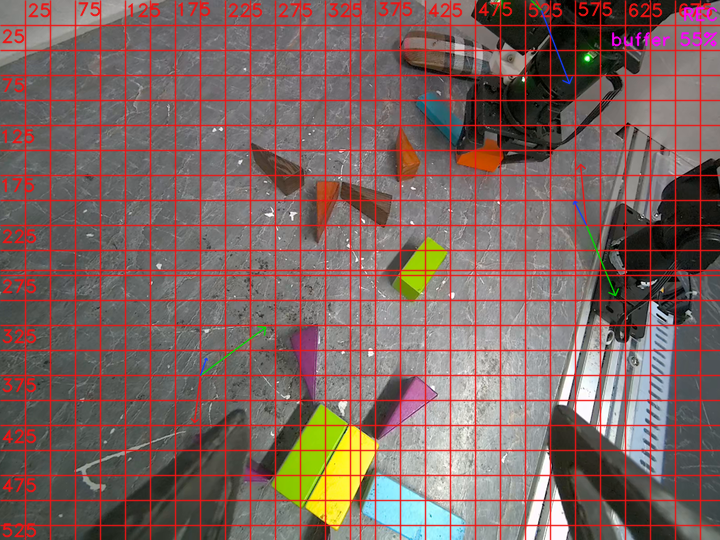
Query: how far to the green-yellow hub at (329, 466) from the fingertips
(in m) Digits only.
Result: 0.178
